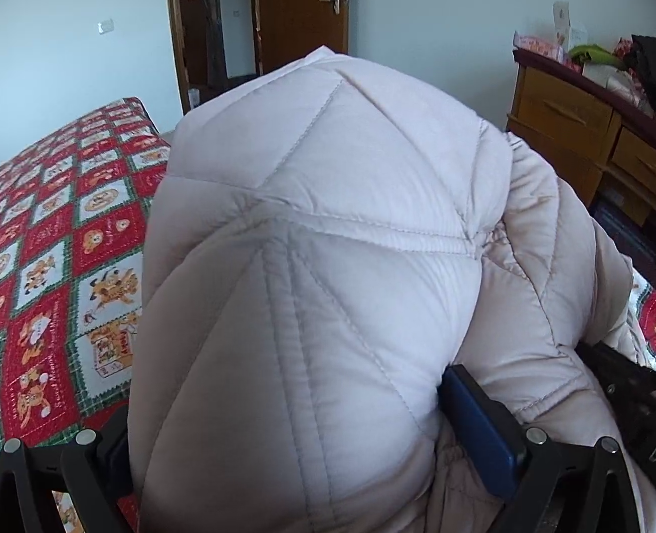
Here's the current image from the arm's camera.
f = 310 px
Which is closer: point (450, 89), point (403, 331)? point (403, 331)
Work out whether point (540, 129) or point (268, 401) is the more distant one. point (540, 129)
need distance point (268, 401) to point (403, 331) 1.6 inches
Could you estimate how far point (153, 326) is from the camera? 2.7 inches
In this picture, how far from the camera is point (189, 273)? 2.7 inches
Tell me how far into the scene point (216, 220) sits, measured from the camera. 2.9 inches
